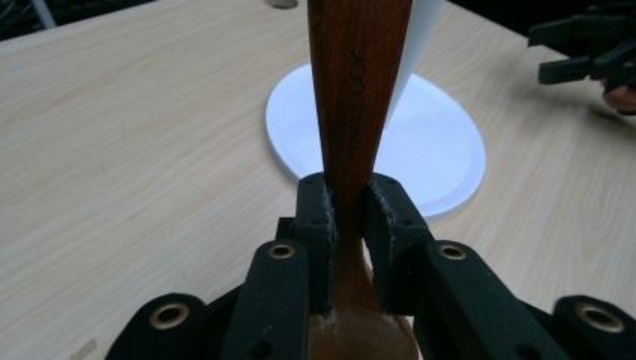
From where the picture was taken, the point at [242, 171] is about 10.3 in away.
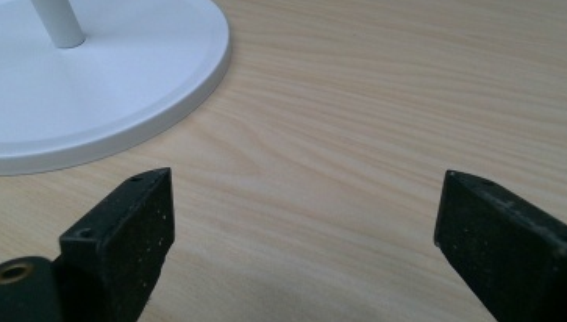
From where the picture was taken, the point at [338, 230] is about 5.9 in away.
